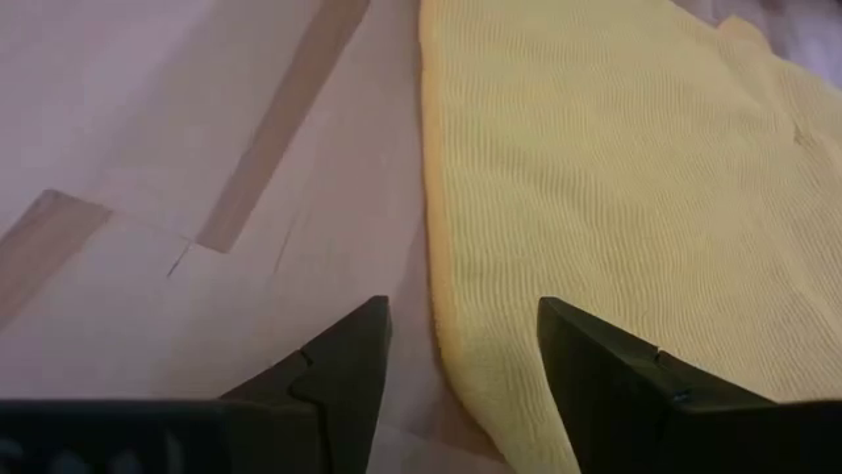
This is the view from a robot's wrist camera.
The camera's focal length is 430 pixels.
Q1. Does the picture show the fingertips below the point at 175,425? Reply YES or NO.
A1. NO

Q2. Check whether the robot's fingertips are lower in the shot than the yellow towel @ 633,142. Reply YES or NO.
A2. YES

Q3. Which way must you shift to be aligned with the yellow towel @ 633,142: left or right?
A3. right

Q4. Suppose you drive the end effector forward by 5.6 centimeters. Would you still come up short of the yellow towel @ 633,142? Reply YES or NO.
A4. YES

